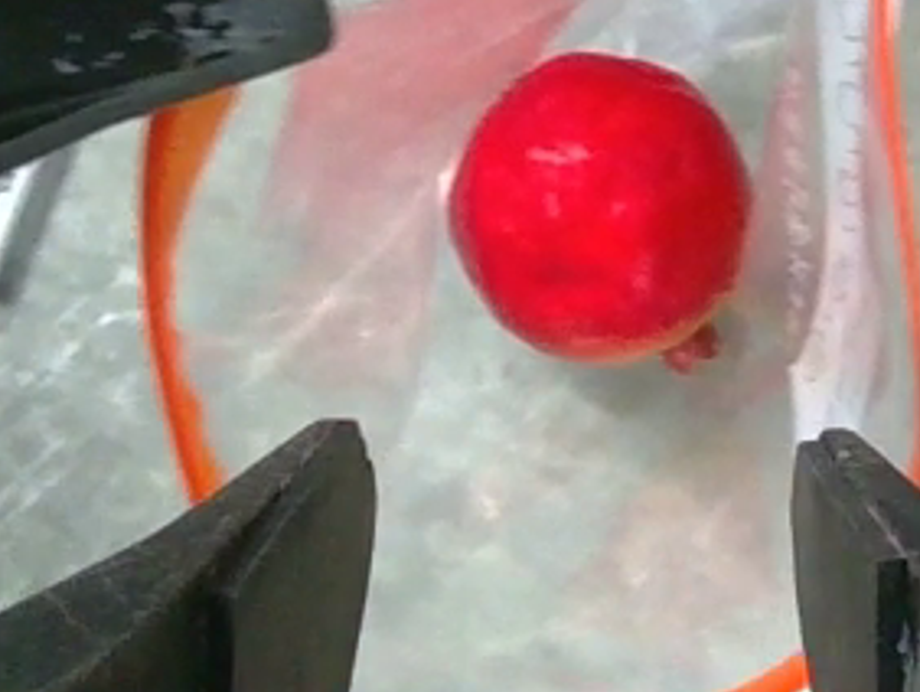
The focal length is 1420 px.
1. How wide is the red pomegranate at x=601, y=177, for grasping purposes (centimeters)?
Somewhere near 7 cm.
